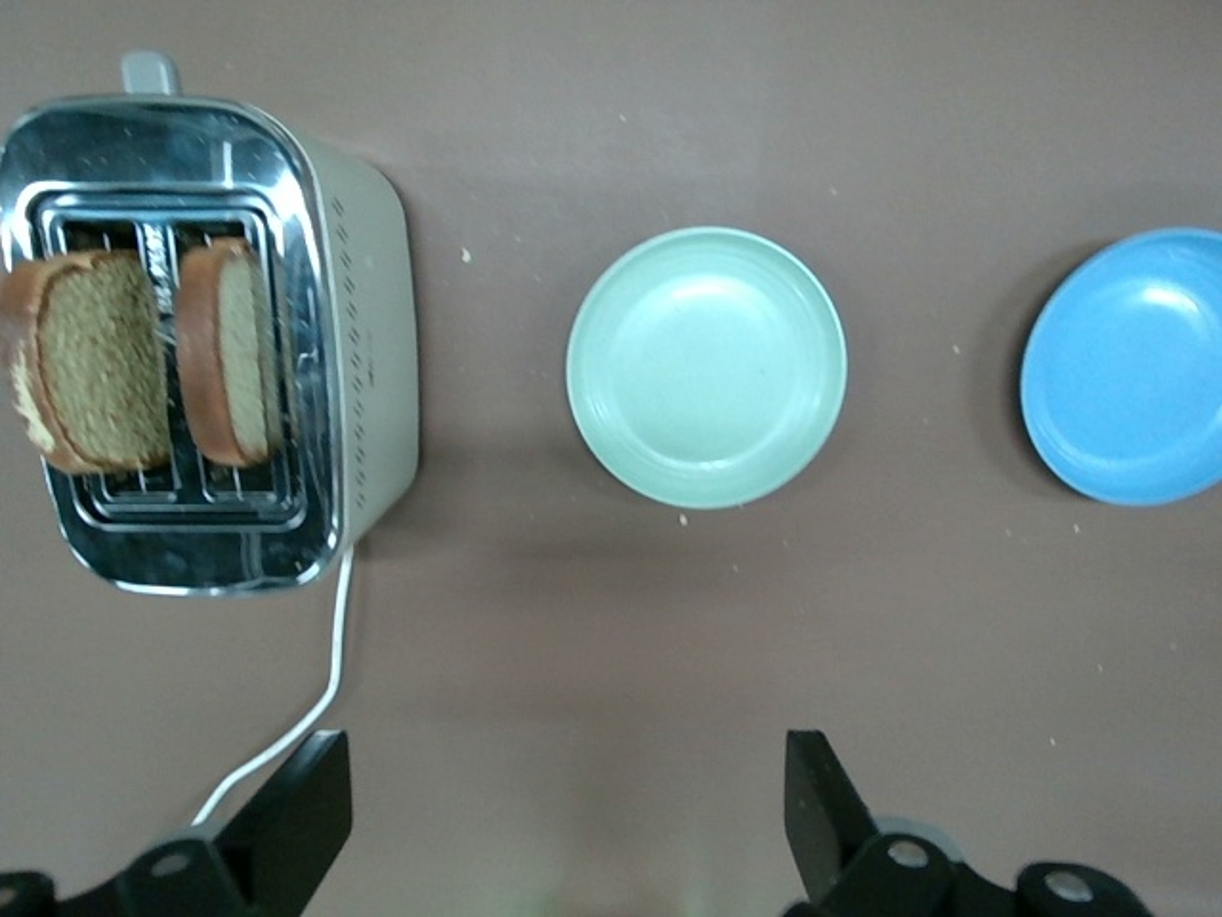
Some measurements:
For someone facing the lens head-on, which arm, right or left, would have to reach across their body to touch the toaster?
Left
In photo terms, if a rope tied to the blue plate @ (1121, 363) is pulled rightwards, does the blue plate @ (1121, 363) move toward the centre or away from the centre?
Away from the centre
